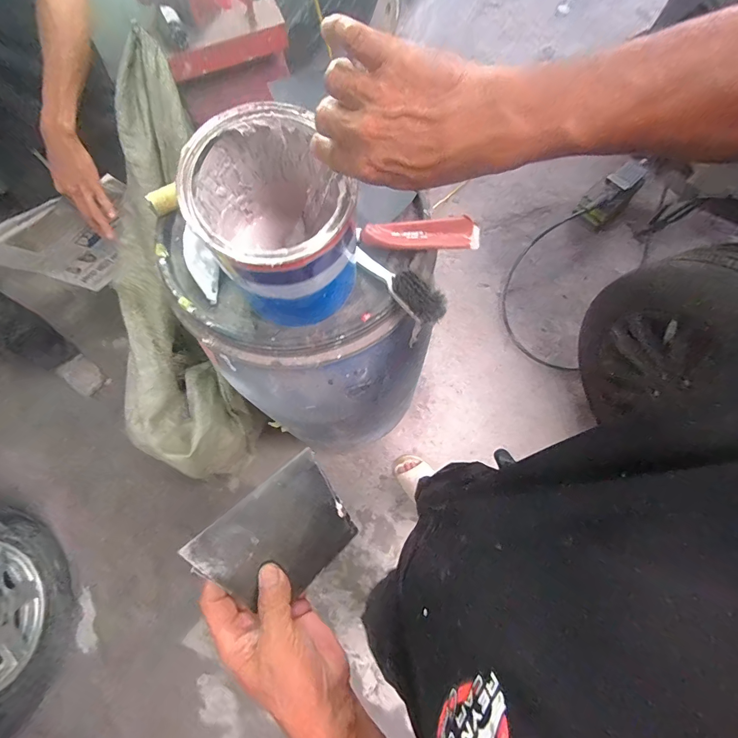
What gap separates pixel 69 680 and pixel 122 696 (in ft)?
0.53

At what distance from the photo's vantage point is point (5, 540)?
113.4cm

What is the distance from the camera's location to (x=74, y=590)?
1272 mm

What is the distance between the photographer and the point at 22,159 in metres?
0.86

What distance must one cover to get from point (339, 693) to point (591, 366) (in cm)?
133.1

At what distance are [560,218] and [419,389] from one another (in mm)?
944

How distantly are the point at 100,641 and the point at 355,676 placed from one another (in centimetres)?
81.2

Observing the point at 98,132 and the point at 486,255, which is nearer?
the point at 98,132

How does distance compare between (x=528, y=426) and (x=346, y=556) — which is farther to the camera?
(x=528, y=426)

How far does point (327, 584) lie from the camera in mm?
1273

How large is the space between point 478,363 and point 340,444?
70.0 cm

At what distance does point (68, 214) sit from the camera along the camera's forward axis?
0.80 m

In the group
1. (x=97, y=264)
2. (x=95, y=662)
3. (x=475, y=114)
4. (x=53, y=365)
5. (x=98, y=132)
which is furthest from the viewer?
(x=53, y=365)

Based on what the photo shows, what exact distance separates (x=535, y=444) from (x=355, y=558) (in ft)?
2.55

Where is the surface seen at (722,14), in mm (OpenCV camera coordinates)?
(195, -196, 214)

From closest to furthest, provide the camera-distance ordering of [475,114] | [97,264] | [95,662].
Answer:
[475,114] < [97,264] < [95,662]

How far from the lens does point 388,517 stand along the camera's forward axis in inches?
52.97

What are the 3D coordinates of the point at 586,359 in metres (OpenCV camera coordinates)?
(0.764, -0.034, 1.360)

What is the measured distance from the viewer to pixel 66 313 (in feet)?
4.66

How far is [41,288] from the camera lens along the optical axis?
1.37 metres

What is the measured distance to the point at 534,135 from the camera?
242mm

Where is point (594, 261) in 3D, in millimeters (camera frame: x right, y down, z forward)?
(962, -459, 1652)

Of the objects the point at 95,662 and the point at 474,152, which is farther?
the point at 95,662
